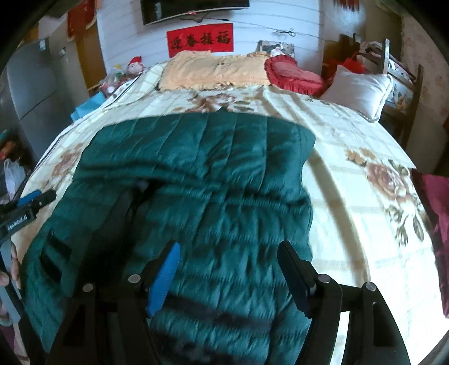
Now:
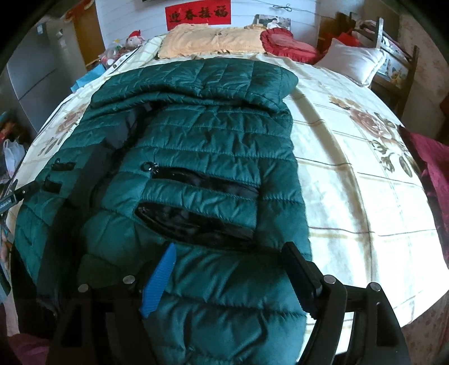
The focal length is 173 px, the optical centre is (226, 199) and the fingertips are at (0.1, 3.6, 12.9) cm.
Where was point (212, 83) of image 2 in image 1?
[219, 165]
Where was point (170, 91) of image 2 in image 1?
[168, 169]
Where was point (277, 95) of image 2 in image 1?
[297, 181]
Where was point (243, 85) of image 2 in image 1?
[257, 172]
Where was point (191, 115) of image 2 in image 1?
[195, 209]
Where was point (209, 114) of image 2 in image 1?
[216, 208]
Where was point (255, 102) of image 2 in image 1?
[271, 193]
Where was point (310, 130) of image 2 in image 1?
[328, 213]
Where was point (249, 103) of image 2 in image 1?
[265, 194]
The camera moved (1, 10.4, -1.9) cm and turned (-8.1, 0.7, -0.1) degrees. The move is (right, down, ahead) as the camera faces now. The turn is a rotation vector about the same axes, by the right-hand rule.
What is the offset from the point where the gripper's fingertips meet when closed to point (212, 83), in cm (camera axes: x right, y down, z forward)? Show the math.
Match in image 1: (219, 165)
Lens distortion: too large to triangulate
Estimated depth: about 21.7 cm
Right of the camera: about -2.1 cm
Down from the camera: about -17.4 cm
Offset = (right, down, depth) - fingertips = (-2.1, -17.4, 21.7) - (0.1, 3.6, 12.9) = (-2.2, -21.0, 8.8) cm
Would closing now pinch that exact spot? no
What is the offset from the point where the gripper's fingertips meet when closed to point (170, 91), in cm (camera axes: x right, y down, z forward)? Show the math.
Match in image 1: (168, 169)
Lens distortion: too large to triangulate
Estimated depth: about 23.1 cm
Right of the camera: about -9.0 cm
Down from the camera: about -17.4 cm
Offset = (right, down, depth) - fingertips = (-9.0, -17.4, 23.1) - (0.1, 3.6, 12.9) = (-9.1, -21.0, 10.2) cm
Would closing now pinch that exact spot? no
